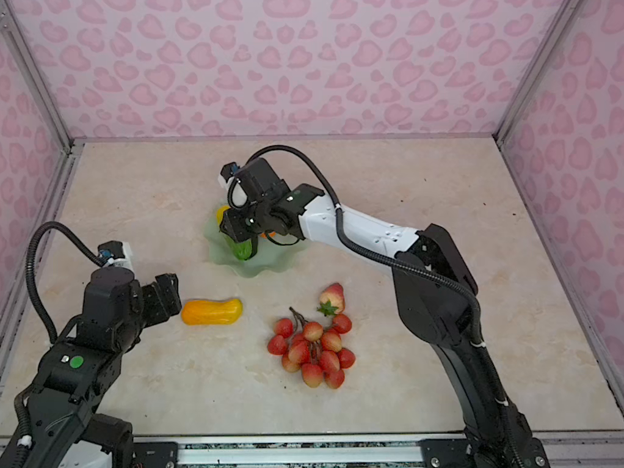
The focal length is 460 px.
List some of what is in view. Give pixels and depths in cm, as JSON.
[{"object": "yellow orange fake mango", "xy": [226, 311], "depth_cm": 88.8}, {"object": "red fake strawberry", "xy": [331, 299], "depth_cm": 89.0}]
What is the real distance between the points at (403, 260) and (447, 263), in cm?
6.3
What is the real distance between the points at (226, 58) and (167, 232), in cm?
43.1
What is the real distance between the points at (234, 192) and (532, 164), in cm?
80.3
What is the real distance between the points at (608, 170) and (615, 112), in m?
0.116
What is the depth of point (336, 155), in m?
1.197
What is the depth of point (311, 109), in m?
1.209
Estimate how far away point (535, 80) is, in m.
1.099
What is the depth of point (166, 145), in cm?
123.4
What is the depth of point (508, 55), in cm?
108.6
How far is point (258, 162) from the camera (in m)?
0.765
